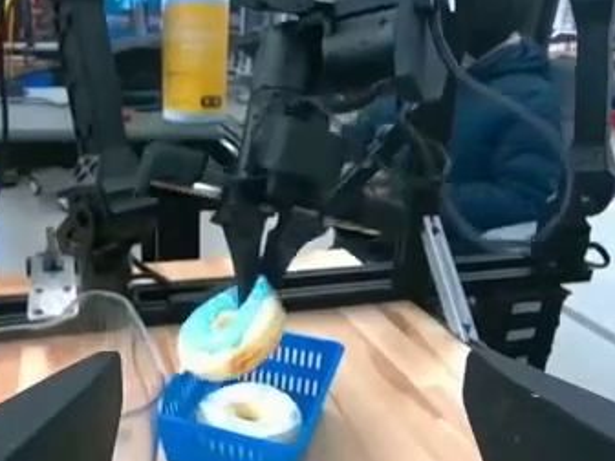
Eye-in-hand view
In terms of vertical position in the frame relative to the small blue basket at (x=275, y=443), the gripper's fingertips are further up.
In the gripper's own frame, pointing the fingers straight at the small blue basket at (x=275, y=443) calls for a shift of 10 mm to the right and 186 mm down.
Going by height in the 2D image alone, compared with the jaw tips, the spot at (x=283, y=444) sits lower.
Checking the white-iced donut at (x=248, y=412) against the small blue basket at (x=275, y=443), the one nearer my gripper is the small blue basket.
